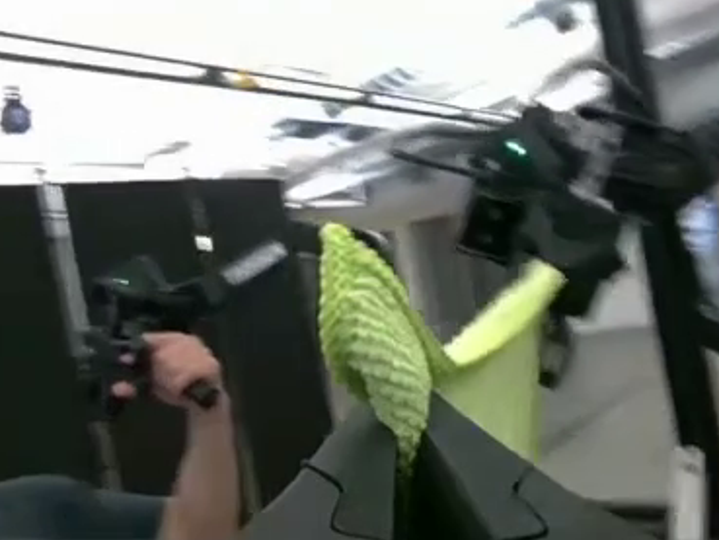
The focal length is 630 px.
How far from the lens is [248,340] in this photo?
261.6cm

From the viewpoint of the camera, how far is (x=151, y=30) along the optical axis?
9.580ft

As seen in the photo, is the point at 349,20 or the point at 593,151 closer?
the point at 593,151

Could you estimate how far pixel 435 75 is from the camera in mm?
3728

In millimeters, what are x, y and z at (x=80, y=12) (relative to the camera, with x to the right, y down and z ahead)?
(-1200, -1103, 2709)

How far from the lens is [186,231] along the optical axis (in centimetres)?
226.3

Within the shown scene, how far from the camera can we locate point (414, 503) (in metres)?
0.087

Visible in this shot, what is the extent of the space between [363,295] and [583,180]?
35.8 centimetres

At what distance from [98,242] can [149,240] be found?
0.575 feet

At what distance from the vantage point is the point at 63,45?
8.790ft

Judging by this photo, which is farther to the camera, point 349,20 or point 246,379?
point 349,20

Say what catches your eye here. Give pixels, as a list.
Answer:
- cloth [499, 373]

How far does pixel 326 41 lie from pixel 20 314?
2235mm

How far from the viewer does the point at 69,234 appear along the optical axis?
6.546 feet

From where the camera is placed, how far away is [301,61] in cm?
340.2

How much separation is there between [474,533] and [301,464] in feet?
8.942

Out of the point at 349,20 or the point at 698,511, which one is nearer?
the point at 698,511

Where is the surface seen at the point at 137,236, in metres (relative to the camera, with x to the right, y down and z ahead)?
(-0.763, -0.112, 2.138)
